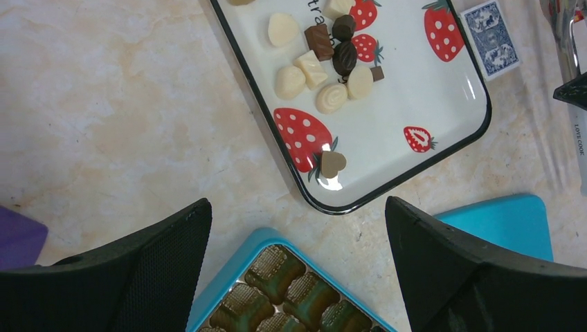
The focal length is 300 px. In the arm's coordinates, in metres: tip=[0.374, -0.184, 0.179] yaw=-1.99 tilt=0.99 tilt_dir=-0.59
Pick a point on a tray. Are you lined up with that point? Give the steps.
Tray: at (415, 104)
Where the gripper would land if it went straight down: (259, 199)
Gap right in the picture: about 0.182 m
Gap up in the picture: about 0.110 m
Picture right, in the arm's axes = (cos(yaw), sin(yaw)) = (cos(-1.99), sin(-1.99)) = (-0.407, -0.913)
Picture up, in the arm's axes = (-sin(yaw), cos(yaw)) = (0.913, -0.407)
Move = gap right * picture right + gap up * picture up = 0.182 * (-0.407, -0.913) + 0.110 * (0.913, -0.407) = (0.026, -0.211) m
New position = tip + move = (0.374, -0.184) + (0.026, -0.211) = (0.400, -0.395) m
Length of the move = sqrt(0.026^2 + (-0.211)^2) = 0.213 m
Lined up (within 0.02 m)? 0.213 >= 0.02, so no
